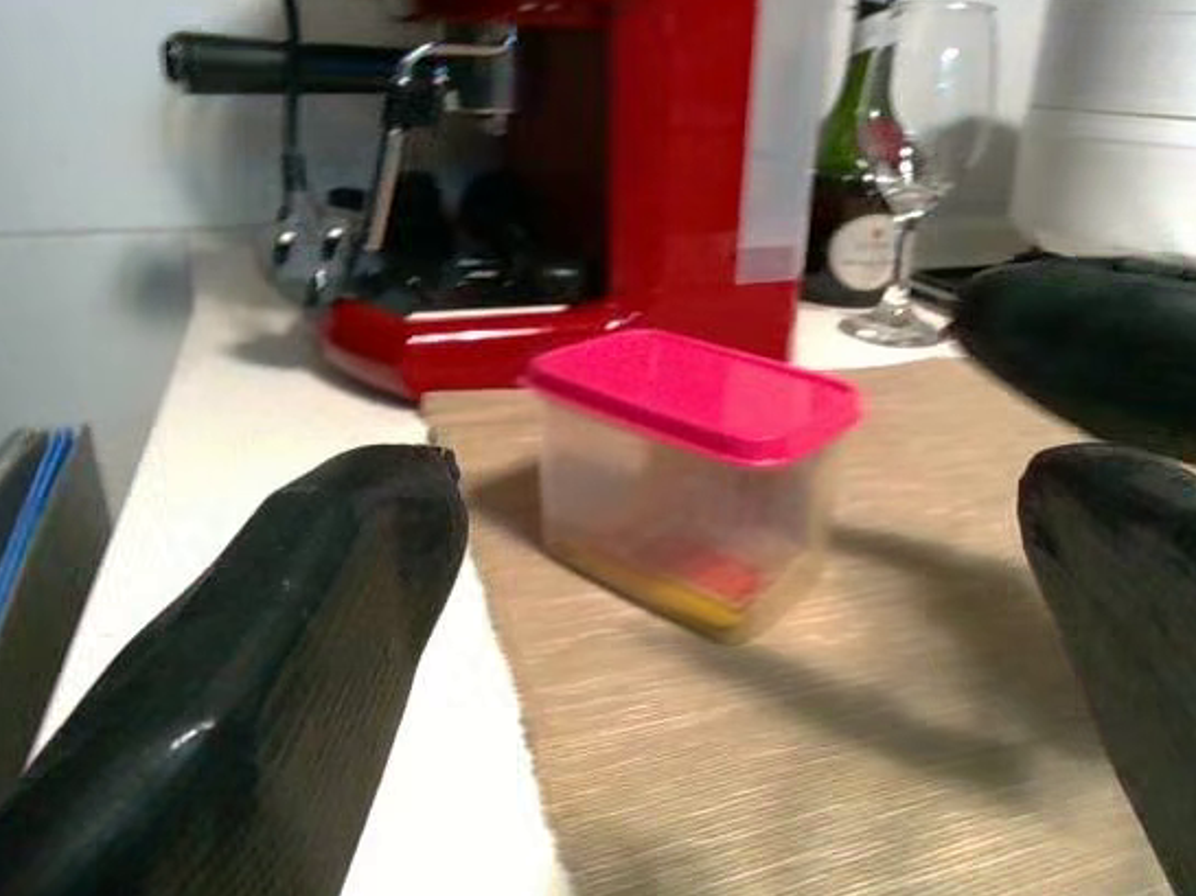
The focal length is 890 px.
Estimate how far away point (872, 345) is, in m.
0.55
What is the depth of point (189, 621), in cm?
6.3
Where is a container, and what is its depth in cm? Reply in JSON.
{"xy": [688, 480], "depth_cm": 25.3}
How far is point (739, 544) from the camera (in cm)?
25.1
